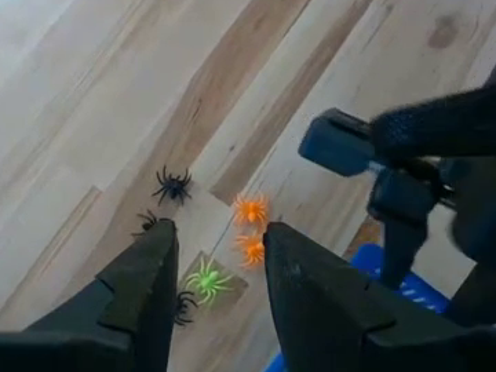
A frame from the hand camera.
**Question:** Quick one: is the gripper right or left of the black spider seen at (174, 185) in the frame?
**Answer:** right

**Question:** Tell me whether the green spider seen at (210, 280) needs to go down or up in the image to reach the black spider seen at (174, 185).
**Answer:** up

**Question:** Is it true that advancing the gripper 43 centimeters would make its fingertips undershoot the green spider seen at (210, 280)? Answer yes or no.
**Answer:** no

**Question:** Is the gripper's fingertip position short of the black spider seen at (174, 185) after moving 40 centimeters forward? Answer yes or no.
**Answer:** no

